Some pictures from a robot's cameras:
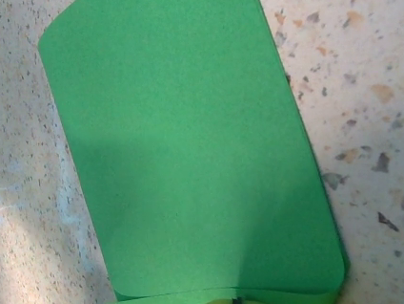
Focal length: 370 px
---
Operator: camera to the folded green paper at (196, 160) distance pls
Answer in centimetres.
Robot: 9.5 cm
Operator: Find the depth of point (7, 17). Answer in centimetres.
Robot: 19.2 cm
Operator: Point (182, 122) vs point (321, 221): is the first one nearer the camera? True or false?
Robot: False
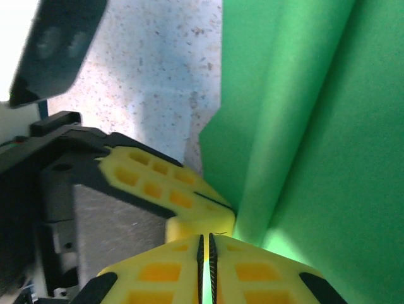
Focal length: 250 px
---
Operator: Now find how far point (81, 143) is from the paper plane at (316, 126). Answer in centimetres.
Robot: 9.3 cm
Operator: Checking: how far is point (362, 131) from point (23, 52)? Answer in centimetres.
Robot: 10.0 cm
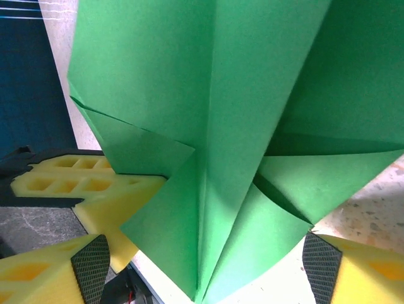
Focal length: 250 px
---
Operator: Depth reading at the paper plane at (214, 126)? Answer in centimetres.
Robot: 8.9 cm
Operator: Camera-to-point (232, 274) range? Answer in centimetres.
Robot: 11.5 cm
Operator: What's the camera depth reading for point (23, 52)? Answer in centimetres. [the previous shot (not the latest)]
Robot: 6.9 cm
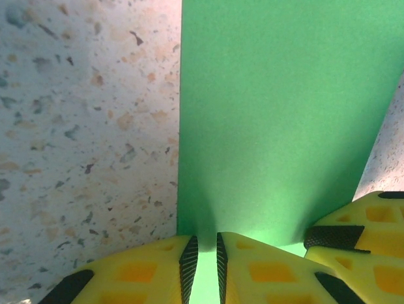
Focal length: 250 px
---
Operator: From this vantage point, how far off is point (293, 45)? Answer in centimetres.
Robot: 8.0 cm
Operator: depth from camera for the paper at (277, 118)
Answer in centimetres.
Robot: 8.7 cm
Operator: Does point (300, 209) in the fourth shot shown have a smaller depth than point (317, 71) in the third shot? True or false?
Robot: False
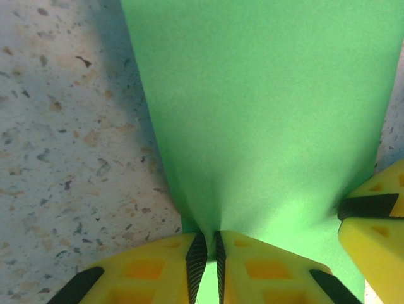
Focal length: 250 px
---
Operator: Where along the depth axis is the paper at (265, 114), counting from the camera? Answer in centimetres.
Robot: 8.4 cm
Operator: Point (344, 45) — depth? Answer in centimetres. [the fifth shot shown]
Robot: 8.8 cm
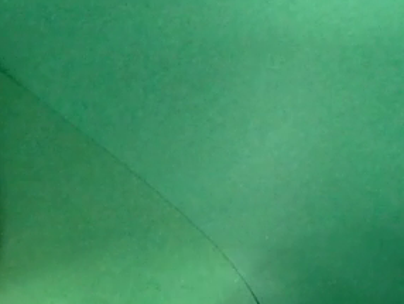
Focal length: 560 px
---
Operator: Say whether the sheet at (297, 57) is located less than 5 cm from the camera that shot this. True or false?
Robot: False
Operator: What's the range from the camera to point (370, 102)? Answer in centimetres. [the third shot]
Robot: 7.0 cm
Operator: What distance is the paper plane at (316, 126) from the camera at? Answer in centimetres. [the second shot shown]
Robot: 8.3 cm
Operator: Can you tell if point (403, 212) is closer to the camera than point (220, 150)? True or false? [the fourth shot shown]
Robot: False
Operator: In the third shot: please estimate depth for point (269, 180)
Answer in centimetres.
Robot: 8.9 cm
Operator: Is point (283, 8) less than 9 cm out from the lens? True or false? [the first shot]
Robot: True
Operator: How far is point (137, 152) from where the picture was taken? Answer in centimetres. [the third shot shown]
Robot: 10.3 cm
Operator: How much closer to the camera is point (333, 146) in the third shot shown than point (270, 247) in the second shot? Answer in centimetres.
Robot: 2.5 cm
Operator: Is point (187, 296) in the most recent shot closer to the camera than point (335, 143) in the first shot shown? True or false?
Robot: False
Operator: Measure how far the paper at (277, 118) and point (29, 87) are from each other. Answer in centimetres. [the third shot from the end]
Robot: 7.1 cm
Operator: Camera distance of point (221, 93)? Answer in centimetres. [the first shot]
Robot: 8.6 cm
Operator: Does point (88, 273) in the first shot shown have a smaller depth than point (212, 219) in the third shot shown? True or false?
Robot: False
